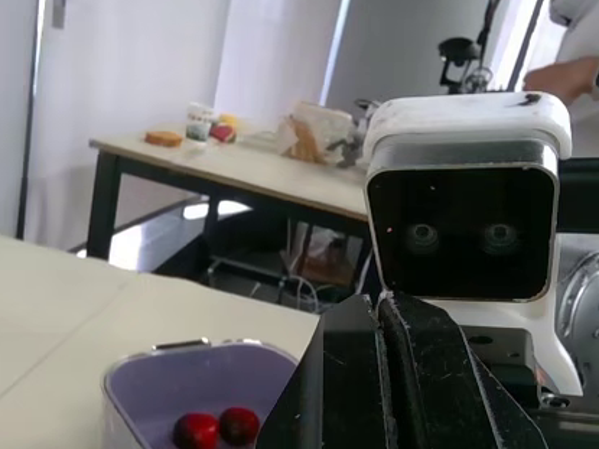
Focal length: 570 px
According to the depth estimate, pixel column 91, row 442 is 39.7 centimeters from the camera.
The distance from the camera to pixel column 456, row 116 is 12.5 centimeters.
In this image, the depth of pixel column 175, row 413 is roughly 42.1 centimeters.
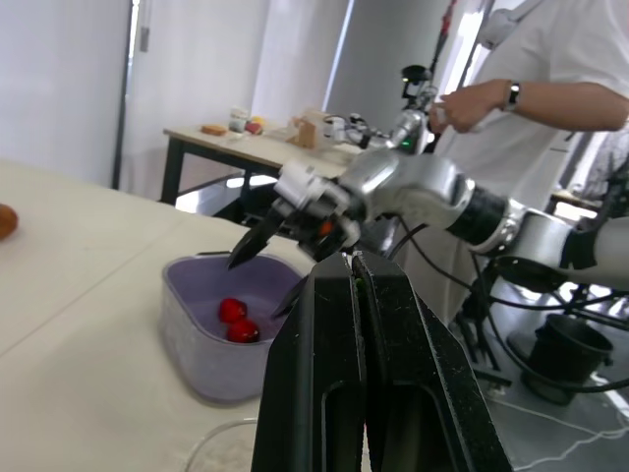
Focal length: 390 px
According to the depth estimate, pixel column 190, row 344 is 31.5 centimeters from the camera.
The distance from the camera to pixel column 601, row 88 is 73.5 centimeters.
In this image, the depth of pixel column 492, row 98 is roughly 75.5 centimeters.
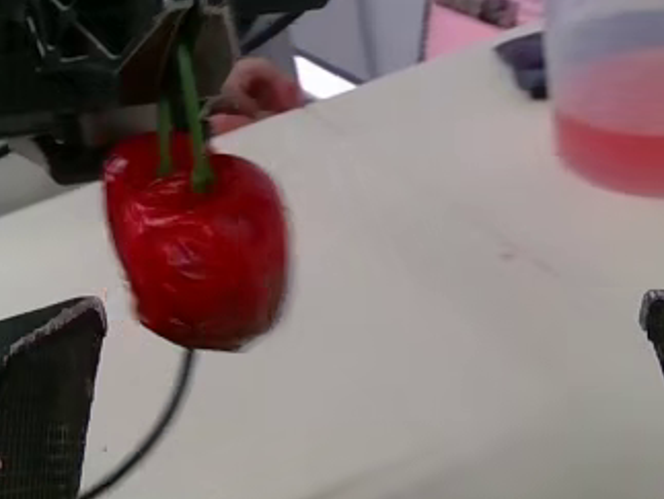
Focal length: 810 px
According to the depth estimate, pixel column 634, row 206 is 52.9 centimeters from the camera.
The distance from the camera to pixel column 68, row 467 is 8.4 centimeters.
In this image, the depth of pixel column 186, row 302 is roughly 12.7 centimeters.
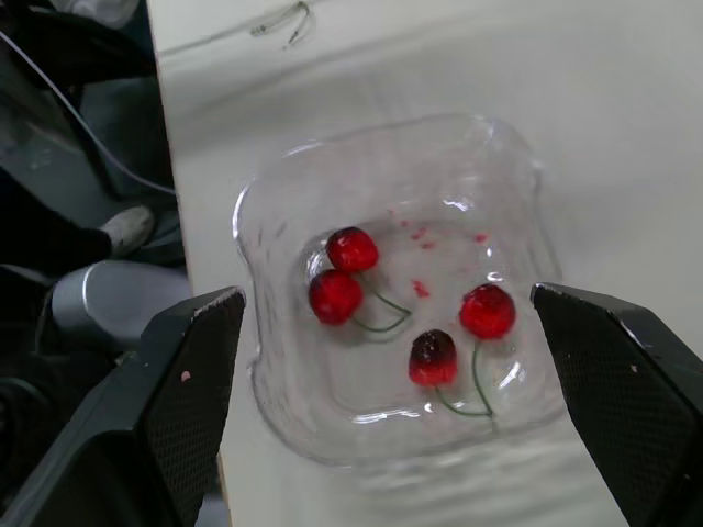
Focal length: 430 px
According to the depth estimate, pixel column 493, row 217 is 26.2 centimeters from the camera.
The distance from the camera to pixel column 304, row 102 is 32.0 centimeters.
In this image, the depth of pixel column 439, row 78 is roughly 30.8 centimeters.
